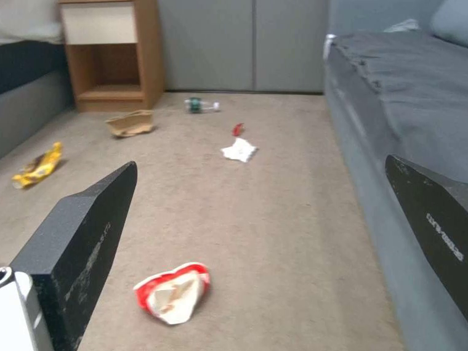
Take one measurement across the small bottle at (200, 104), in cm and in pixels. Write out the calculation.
Real span ≈ 17.4 cm
Edge pixels: (185, 104), (218, 104)
Span in pixels = 218 - 185 = 33 px
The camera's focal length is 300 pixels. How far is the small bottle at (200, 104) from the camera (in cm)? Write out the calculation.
Distance from the camera = focal length * real span / span in pixels = 300 * 17.4 / 33 = 158.2 cm
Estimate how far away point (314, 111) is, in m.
1.486
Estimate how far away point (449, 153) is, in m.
0.428
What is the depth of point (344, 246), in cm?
77.4
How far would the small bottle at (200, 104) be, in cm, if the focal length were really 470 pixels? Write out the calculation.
Distance from the camera = focal length * real span / span in pixels = 470 * 17.4 / 33 = 247.8 cm
